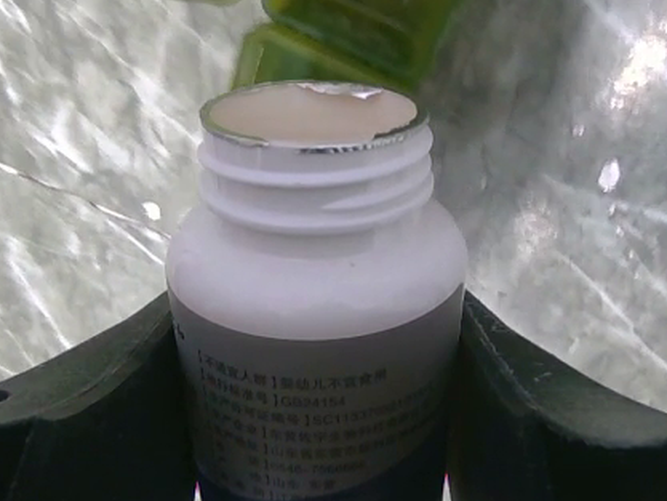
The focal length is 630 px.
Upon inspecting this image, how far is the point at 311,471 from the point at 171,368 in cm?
2.9

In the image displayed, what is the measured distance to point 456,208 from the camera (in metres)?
0.177

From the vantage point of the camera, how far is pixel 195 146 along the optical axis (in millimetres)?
190

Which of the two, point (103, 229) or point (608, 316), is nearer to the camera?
point (608, 316)

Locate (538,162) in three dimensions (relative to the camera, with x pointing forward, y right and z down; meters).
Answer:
(0.160, 0.054, -0.023)

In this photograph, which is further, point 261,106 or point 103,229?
point 103,229

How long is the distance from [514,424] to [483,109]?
10.0cm

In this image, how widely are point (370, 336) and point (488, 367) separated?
0.019 metres

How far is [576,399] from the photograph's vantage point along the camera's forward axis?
7.7 cm

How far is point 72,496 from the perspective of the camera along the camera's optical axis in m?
0.072

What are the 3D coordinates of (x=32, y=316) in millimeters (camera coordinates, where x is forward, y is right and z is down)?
(271, -127, 27)

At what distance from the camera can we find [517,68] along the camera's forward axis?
14.7cm

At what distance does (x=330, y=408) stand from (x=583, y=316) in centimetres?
12.1

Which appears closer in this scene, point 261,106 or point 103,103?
point 261,106

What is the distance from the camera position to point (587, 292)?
18.1cm

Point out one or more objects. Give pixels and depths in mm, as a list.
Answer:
- white pill bottle (314, 256): 88 mm

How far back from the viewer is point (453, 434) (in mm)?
123

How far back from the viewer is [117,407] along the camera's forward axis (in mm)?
84
